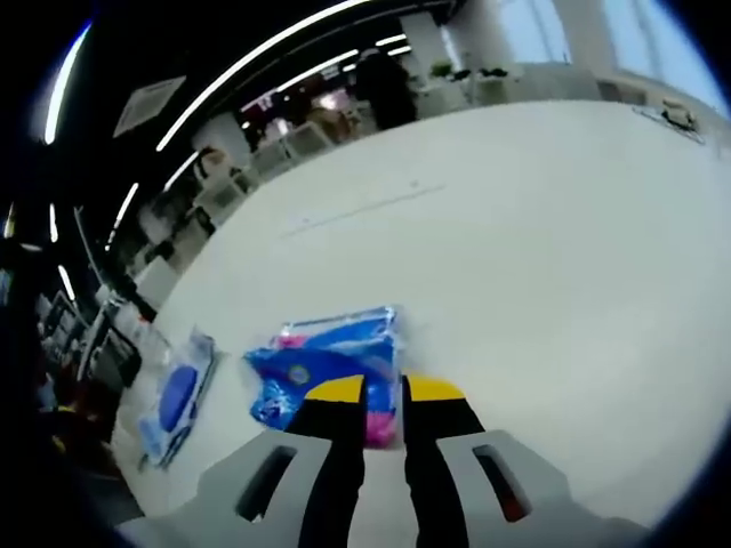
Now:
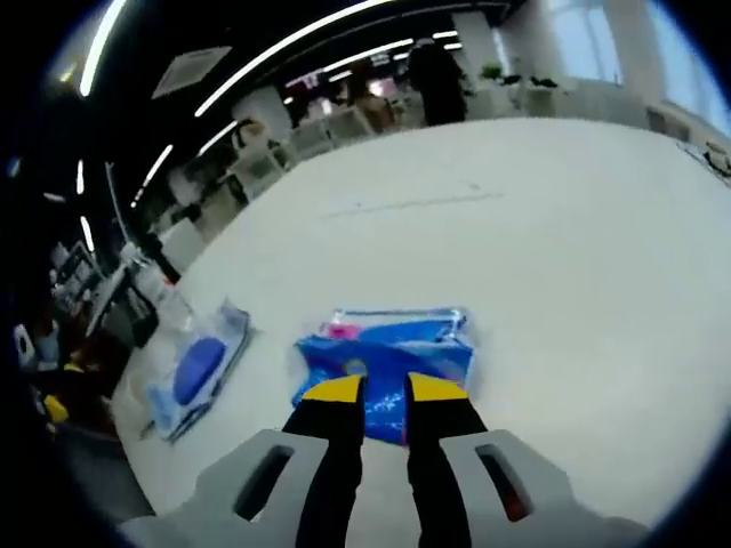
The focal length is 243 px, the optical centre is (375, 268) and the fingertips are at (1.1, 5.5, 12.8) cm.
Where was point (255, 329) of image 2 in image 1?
[221, 352]
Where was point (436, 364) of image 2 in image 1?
[368, 362]
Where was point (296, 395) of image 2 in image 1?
[254, 406]
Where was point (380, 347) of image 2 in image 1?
[320, 352]
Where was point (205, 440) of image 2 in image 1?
[190, 460]
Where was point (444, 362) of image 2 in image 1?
[374, 359]
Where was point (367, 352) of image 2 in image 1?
[308, 358]
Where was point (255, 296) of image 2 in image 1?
[221, 320]
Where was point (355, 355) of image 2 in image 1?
[297, 362]
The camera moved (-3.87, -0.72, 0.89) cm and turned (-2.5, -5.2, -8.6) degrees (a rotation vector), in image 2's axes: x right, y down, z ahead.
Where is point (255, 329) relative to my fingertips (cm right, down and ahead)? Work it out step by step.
Same point in image 1: (221, 352)
Lens distortion: too large to triangulate
Depth by eye ~ 26.0 cm
Right of the camera ~ -14.5 cm
Down from the camera ~ 7.4 cm
Offset = (right, down, depth) - fingertips = (-14.5, 7.4, 26.0) - (1.1, 5.5, 12.8) = (-15.6, 1.9, 13.2) cm
Between the fingers? no
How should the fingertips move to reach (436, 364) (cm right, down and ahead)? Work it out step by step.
Same point in image 1: (368, 362)
Lens distortion: too large to triangulate
Depth by eye ~ 13.7 cm
Right of the camera ~ 3.8 cm
Down from the camera ~ 5.9 cm
Offset = (right, down, depth) - fingertips = (3.8, 5.9, 13.7) - (1.1, 5.5, 12.8) = (2.7, 0.4, 0.9) cm
Between the fingers? maybe
